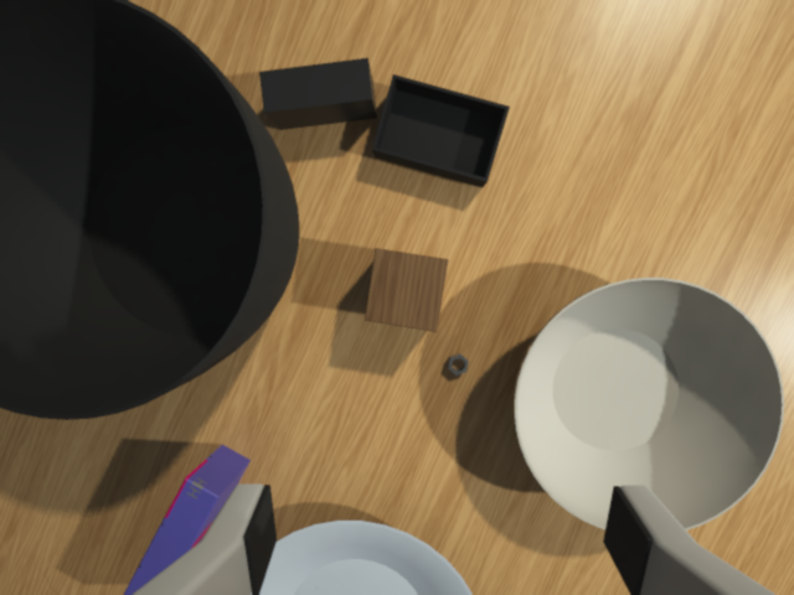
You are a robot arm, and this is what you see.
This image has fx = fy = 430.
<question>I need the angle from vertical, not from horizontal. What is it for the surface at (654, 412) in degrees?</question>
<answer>90</answer>
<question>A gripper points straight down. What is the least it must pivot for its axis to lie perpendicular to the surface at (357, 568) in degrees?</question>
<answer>0</answer>
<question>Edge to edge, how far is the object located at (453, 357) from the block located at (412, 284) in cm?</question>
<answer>2.5</answer>
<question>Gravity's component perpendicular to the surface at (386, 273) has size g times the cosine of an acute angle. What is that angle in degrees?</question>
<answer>0</answer>
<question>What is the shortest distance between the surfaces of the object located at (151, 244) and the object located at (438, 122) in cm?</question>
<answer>5.5</answer>
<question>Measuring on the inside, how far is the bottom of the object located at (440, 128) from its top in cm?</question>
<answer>1.8</answer>
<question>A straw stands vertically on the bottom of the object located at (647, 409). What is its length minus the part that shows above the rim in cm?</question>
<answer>4.1</answer>
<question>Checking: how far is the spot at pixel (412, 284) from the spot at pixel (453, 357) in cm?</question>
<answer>6.9</answer>
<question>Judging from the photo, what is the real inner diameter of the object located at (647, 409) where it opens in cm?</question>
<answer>15.0</answer>
